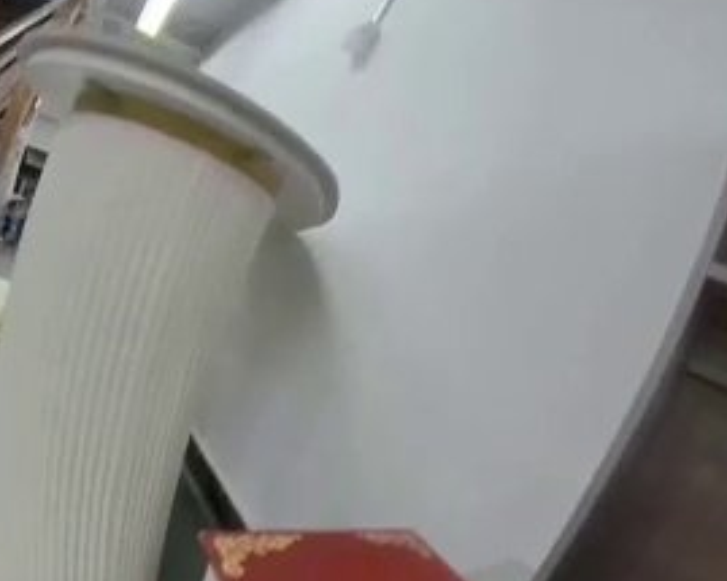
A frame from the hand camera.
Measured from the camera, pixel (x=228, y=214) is 46.5 centimetres away.
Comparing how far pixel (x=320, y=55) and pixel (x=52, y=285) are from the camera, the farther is pixel (x=320, y=55).
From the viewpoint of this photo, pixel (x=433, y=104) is 83.6 centimetres away.
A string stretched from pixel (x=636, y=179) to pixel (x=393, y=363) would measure 42.9 centimetres.
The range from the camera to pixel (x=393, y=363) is 64.0 centimetres.
